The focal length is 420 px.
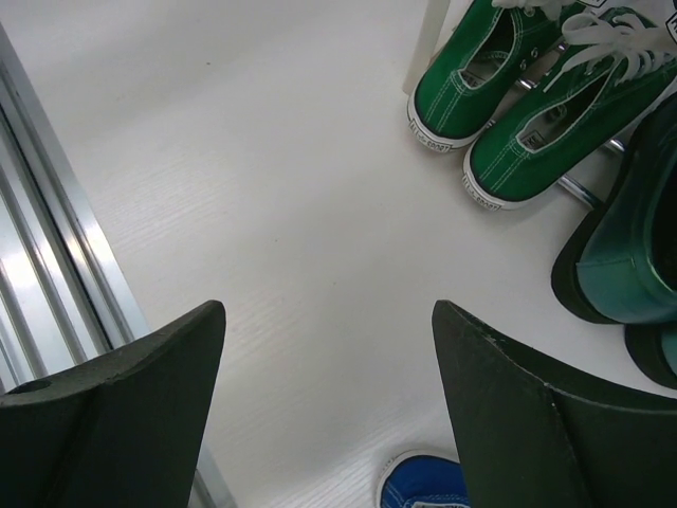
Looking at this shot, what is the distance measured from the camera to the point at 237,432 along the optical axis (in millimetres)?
310

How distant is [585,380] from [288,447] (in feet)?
0.879

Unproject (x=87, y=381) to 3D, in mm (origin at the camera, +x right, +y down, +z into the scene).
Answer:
(-48, 24, 79)

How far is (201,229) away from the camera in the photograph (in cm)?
35.1

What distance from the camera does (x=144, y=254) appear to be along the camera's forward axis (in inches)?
13.49

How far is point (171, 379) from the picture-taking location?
3.95 inches

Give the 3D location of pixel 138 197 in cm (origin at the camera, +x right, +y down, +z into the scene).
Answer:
(-17.3, -5.2, 35.6)

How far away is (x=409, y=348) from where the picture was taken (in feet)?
1.090

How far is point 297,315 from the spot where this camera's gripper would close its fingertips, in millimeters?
190

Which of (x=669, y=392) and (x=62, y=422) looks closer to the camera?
(x=62, y=422)

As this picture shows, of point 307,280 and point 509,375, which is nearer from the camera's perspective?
point 509,375

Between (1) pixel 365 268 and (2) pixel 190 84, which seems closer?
(1) pixel 365 268

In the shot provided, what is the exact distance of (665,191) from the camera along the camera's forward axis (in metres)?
0.281

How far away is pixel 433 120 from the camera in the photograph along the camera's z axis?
317 millimetres

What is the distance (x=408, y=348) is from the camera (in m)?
0.332

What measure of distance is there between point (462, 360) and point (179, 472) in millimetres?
82

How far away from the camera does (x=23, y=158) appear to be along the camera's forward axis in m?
0.363

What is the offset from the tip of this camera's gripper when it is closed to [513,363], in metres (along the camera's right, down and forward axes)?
(0.043, 0.003, -0.057)

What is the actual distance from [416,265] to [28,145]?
0.358 meters

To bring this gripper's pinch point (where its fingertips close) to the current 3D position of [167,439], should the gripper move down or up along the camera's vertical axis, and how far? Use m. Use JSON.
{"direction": "down", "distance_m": 0.024}

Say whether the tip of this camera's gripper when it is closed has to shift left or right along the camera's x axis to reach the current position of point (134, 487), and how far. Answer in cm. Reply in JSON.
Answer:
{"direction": "left", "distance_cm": 3.7}

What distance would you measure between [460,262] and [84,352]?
31.2 centimetres

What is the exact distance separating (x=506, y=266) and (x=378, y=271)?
11.1cm

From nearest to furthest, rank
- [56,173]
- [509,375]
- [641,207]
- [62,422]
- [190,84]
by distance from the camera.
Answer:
[62,422] → [509,375] → [641,207] → [56,173] → [190,84]

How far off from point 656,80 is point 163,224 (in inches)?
15.74

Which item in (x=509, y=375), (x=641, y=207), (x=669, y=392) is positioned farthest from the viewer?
(x=669, y=392)

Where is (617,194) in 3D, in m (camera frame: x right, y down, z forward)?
(0.228, -0.052, 0.335)
